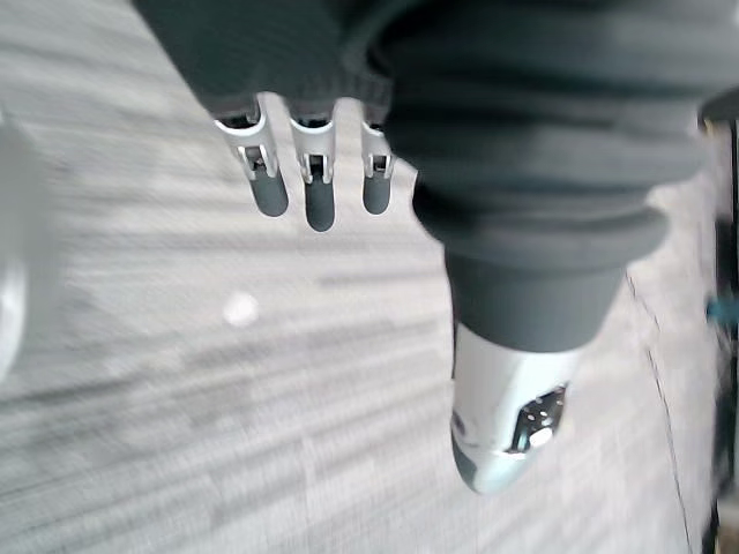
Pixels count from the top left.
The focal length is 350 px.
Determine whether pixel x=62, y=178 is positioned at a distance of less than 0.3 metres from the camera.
no
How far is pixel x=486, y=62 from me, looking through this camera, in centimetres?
4.9 centimetres
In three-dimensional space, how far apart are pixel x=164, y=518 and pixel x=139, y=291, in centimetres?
34.0 centimetres
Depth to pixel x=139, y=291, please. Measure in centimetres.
49.8 centimetres
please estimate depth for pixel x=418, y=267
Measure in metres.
0.795 metres
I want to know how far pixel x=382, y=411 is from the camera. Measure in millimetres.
748 millimetres
